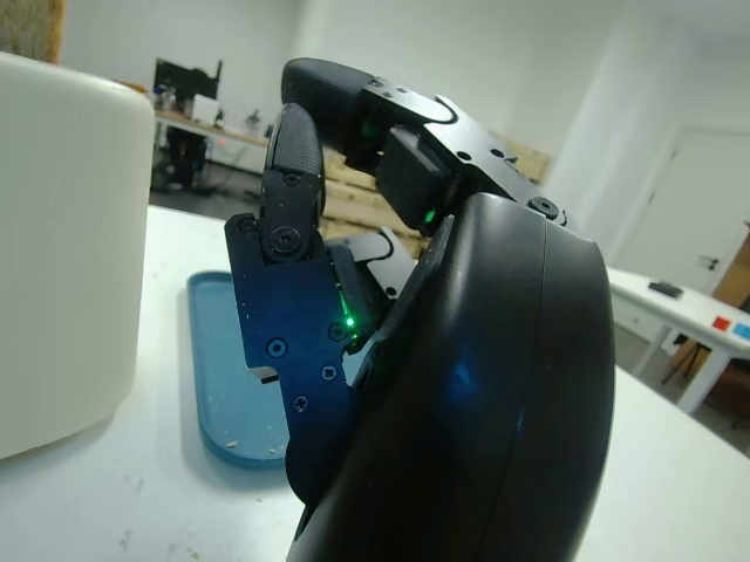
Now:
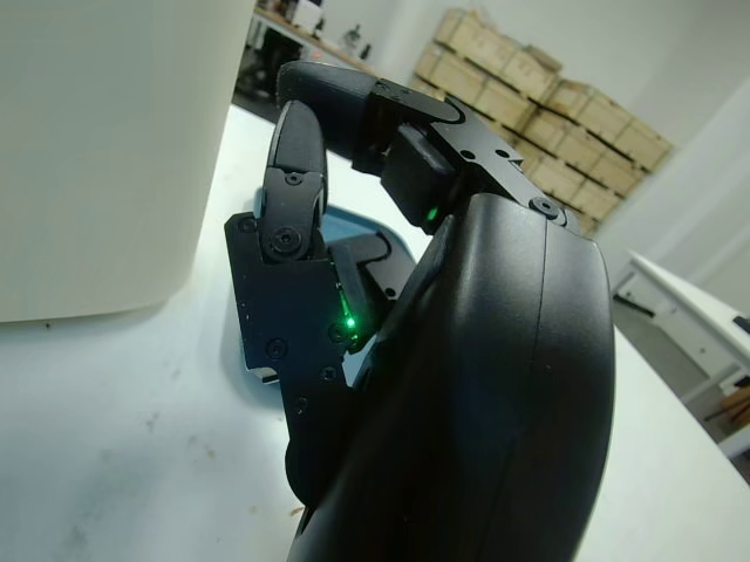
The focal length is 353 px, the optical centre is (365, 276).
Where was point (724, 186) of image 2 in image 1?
[603, 179]
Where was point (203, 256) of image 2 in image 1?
[144, 362]
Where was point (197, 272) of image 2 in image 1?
[142, 375]
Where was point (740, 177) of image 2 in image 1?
[613, 168]
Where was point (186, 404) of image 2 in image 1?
[158, 513]
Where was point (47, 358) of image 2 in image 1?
[0, 504]
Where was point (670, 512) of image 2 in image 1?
[646, 472]
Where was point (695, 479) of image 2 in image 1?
[658, 436]
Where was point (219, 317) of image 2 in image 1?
[174, 421]
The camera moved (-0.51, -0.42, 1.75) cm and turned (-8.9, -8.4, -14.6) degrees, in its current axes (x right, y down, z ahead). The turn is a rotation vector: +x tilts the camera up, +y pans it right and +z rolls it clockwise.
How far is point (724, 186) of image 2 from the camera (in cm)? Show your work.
Match in image 1: (603, 179)
Lens distortion: too large to triangulate
Depth ~ 269.9 cm
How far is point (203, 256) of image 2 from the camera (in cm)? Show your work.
Match in image 1: (144, 362)
Lens distortion: small
Corrected for the turn = (144, 362) rotated by (8.9, 8.4, 14.6) degrees = (206, 255)
Shift in x = 206 - 203 = 3 px, too small to triangulate
Depth ~ 26.6 cm
